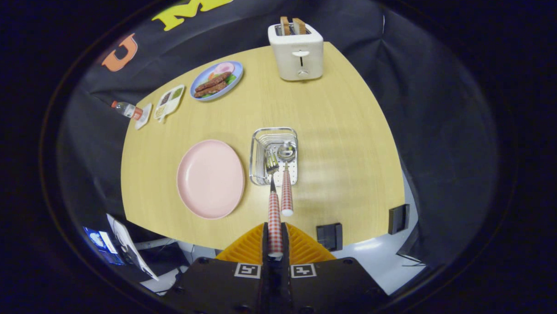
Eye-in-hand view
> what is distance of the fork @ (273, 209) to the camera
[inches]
About 5.4 in
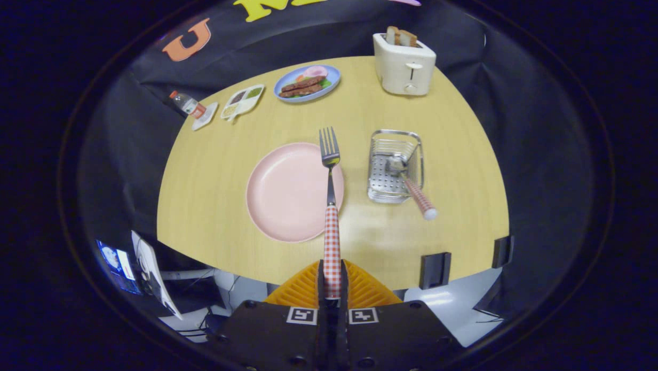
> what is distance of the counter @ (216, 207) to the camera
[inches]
About 14.8 in
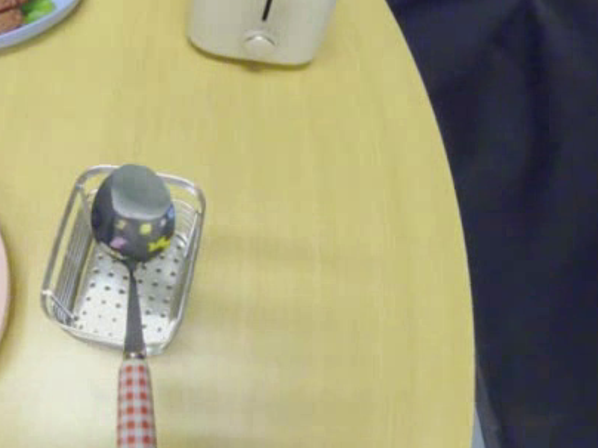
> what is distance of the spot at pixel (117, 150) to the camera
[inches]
About 14.5 in
